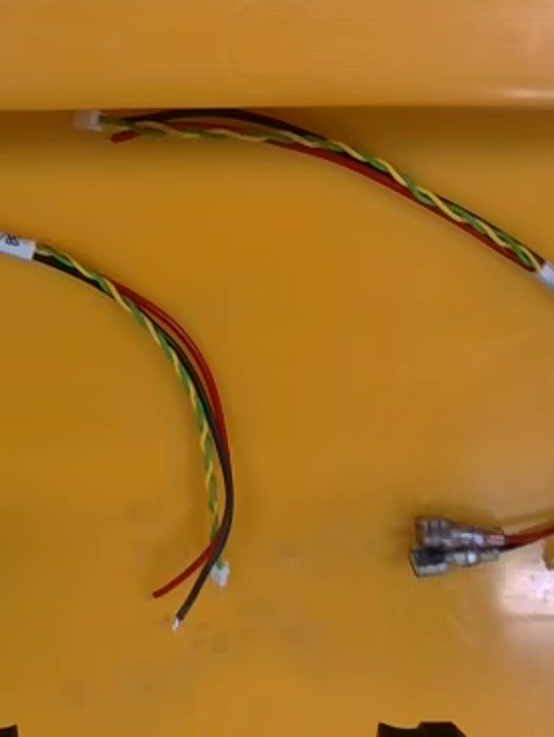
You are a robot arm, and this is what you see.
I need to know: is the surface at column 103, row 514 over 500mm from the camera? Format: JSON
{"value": false}

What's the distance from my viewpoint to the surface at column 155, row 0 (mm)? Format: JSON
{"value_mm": 98}

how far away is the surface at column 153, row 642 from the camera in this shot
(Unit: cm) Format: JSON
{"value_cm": 21.5}

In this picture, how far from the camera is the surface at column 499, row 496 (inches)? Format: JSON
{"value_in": 8.1}

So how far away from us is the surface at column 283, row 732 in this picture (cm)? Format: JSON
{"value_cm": 23.1}

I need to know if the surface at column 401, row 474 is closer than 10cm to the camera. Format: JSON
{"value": false}

